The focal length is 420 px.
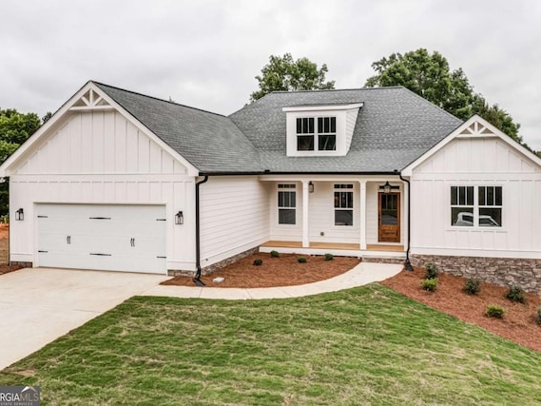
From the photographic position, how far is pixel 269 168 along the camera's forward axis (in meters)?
16.6

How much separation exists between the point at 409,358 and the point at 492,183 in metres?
8.32

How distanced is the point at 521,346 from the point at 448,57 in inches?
1176

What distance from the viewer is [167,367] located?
259 inches

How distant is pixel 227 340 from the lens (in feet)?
25.0

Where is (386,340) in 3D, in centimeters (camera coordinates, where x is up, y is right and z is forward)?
(-263, 222, 791)

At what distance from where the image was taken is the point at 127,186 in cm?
1299

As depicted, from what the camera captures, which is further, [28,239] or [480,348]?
[28,239]

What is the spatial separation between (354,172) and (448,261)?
4.41m

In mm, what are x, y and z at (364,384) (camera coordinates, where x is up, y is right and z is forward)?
(-2683, 1392, 6136)

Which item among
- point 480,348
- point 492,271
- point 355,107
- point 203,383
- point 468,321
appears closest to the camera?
point 203,383

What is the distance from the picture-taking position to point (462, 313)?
33.4ft

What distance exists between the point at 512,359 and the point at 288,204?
1114 centimetres

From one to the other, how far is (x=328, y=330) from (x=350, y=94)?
14412mm

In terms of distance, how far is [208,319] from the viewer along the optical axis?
8.73 meters

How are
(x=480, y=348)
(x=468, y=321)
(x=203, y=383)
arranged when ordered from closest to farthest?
(x=203, y=383) → (x=480, y=348) → (x=468, y=321)

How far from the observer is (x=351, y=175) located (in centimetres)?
1520

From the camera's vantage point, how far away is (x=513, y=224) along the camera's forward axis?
42.9 feet

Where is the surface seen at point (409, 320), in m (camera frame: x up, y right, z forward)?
(-2.60, 3.06, 9.12)

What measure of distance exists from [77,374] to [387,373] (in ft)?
15.6

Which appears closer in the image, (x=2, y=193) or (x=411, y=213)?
(x=411, y=213)

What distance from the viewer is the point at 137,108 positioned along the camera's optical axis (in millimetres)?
13300
